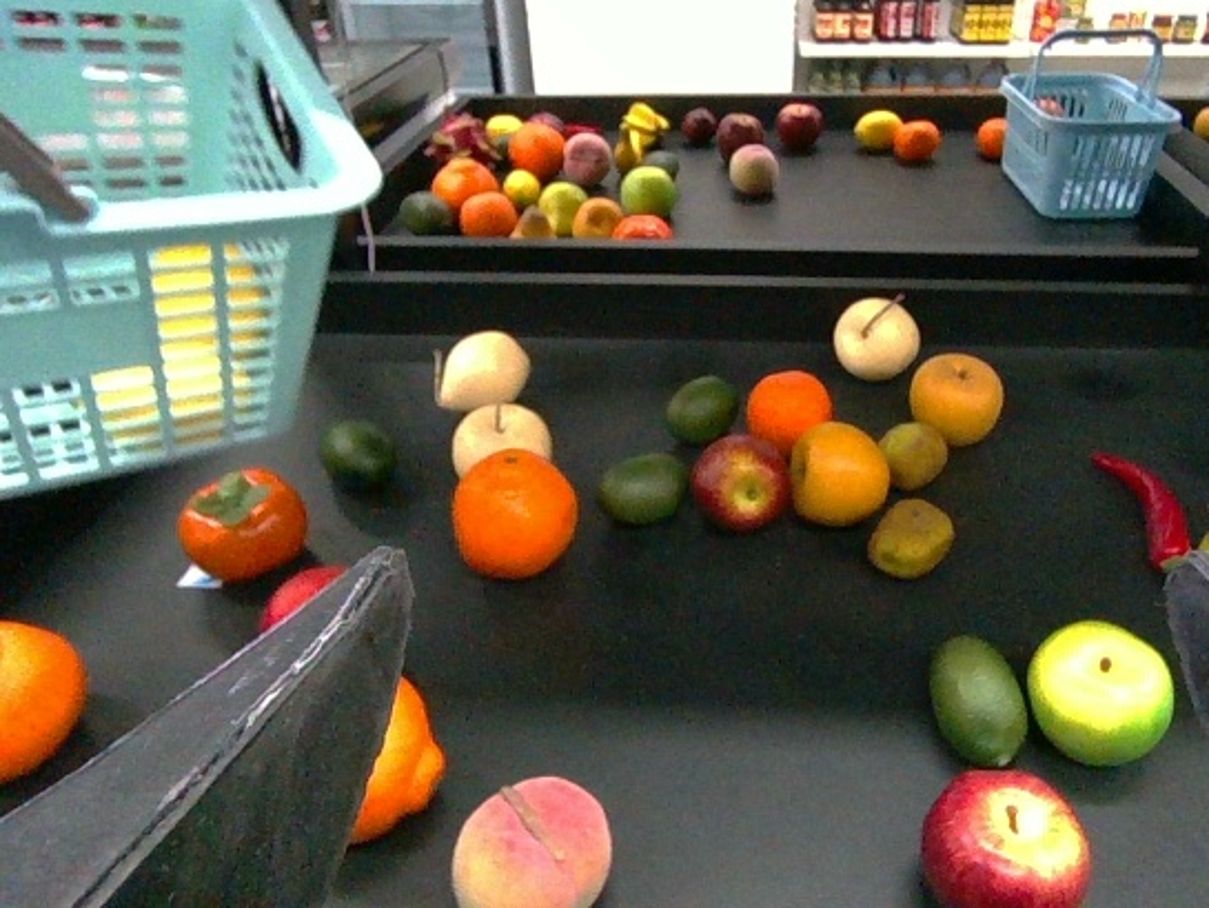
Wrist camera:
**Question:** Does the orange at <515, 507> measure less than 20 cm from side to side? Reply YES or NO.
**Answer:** YES

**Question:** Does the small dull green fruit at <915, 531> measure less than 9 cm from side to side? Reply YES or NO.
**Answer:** YES

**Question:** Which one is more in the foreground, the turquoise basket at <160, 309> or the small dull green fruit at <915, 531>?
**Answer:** turquoise basket

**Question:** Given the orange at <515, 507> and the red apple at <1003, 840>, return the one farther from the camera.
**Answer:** orange

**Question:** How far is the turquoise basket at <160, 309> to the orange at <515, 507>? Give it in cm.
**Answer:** 28.8

